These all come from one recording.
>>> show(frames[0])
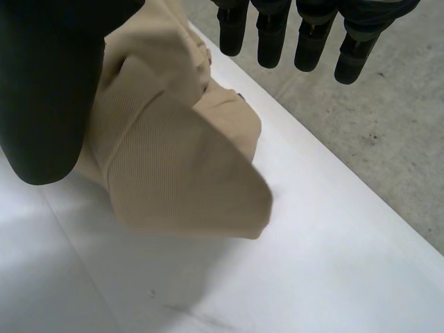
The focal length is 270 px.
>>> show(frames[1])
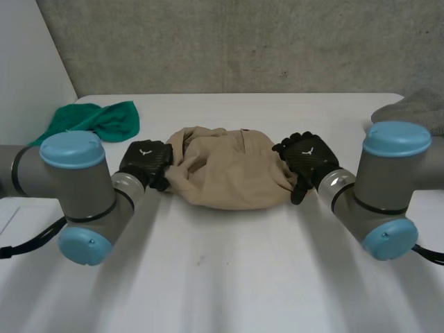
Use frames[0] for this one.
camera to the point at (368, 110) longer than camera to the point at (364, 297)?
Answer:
yes
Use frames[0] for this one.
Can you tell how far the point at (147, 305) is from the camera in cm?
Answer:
13.0 centimeters
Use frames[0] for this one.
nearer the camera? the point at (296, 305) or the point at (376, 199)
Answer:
the point at (296, 305)
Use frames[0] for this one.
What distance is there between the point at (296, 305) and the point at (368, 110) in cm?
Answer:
46.8 centimeters
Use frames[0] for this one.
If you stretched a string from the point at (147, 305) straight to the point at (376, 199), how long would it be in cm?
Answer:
50.6 centimeters
